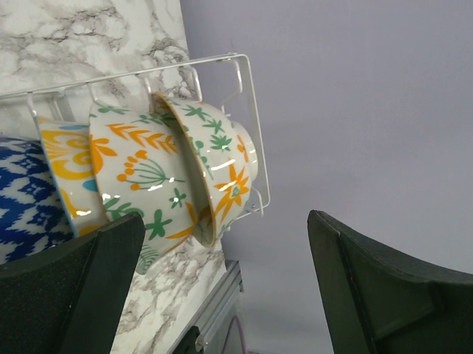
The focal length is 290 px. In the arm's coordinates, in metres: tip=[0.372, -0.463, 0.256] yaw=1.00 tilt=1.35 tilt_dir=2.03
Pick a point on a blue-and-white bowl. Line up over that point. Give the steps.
Blue-and-white bowl: pixel (33, 220)
Spot straight below the gripper: (167, 216)
Offset right in the image ≈ -0.048 m
Offset up in the image ≈ -0.001 m
Image right, in the arm's axes = (cos(yaw), sin(yaw)) = (cos(1.00), sin(1.00)) = (0.540, 0.841)
Image up, in the arm's axes = (-sin(yaw), cos(yaw)) = (-0.841, 0.540)
Move = offset right × image right + offset up × image up = -0.048 × (0.540, 0.841) + (-0.001) × (-0.841, 0.540) = (-0.025, -0.041) m
New position = tip + move = (0.372, -0.463) + (-0.025, -0.041) = (0.347, -0.504) m
Length of the move = √((-0.025)² + (-0.041)²) = 0.048 m
Lined up before moving (within 0.02 m)? 0.048 ≥ 0.02, so no
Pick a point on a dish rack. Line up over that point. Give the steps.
Dish rack: pixel (56, 92)
Spot straight below the gripper: (167, 216)
Offset right in the image ≈ 0.059 m (measured in the arm's xy plane; from this camera angle, the point appears left of the landing spot)
Offset up in the image ≈ 0.133 m
Image right, in the arm's axes = (cos(yaw), sin(yaw)) = (cos(1.00), sin(1.00)) = (0.540, 0.841)
Image up, in the arm's axes = (-sin(yaw), cos(yaw)) = (-0.841, 0.540)
Move = offset right × image right + offset up × image up = 0.059 × (0.540, 0.841) + 0.133 × (-0.841, 0.540) = (-0.080, 0.121) m
New position = tip + move = (0.372, -0.463) + (-0.080, 0.121) = (0.292, -0.342) m
Length of the move = √((-0.080)² + 0.121²) = 0.145 m
Lined up before moving (within 0.02 m)? 0.145 ≥ 0.02, so no
